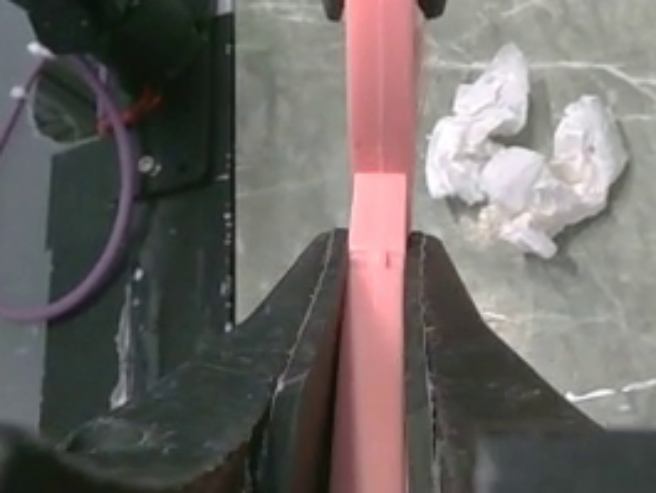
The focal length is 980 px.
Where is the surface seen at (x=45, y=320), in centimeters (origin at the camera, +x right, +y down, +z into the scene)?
(-16.1, 4.1, 58.2)

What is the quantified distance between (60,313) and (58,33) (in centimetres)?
15.8

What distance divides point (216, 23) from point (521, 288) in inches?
10.63

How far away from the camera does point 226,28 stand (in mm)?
605

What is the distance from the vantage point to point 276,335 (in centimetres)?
10.2

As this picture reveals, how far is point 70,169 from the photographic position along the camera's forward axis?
616mm

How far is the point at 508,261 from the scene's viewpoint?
473 millimetres

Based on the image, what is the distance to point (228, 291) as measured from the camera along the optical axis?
1.765 ft

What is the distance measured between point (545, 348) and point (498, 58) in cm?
15.2

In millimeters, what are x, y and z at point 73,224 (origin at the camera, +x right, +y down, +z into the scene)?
(-151, -14, 598)

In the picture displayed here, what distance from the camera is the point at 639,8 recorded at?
1.592ft

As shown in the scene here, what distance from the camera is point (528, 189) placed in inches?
17.39

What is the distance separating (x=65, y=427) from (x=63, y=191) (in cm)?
14.5

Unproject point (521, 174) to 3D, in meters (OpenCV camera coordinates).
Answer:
(0.089, -0.033, 0.441)

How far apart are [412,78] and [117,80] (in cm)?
48.0

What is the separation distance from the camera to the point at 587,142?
451 mm

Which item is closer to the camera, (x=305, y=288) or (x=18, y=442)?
(x=18, y=442)

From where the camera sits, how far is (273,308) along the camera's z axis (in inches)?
4.41

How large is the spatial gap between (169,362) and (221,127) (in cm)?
13.9
